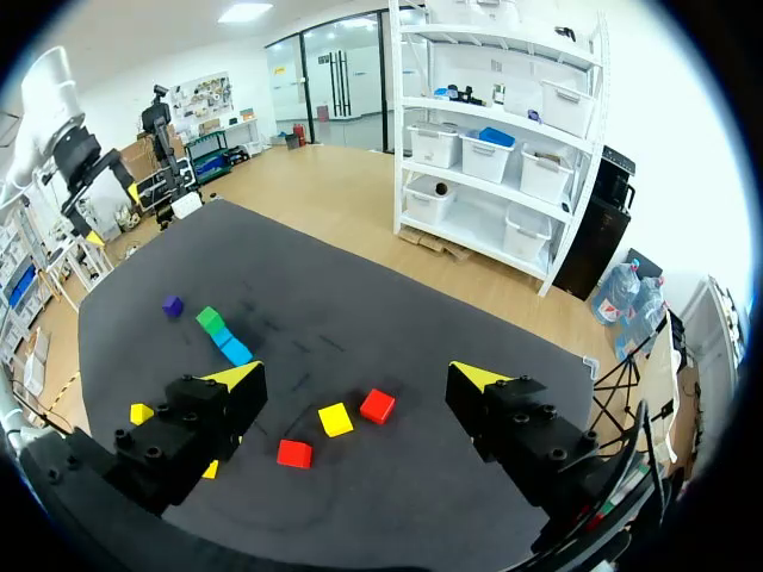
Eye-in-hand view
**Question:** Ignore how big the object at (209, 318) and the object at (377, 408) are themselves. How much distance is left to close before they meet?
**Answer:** 235 mm

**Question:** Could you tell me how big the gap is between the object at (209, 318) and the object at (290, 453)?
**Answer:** 194 mm

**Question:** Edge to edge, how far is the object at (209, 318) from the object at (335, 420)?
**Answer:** 199 mm

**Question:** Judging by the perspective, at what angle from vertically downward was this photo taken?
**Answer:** 44 degrees

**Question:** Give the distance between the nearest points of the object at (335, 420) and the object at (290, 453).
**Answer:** 25 mm

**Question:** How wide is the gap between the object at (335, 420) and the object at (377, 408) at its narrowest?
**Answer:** 15 mm

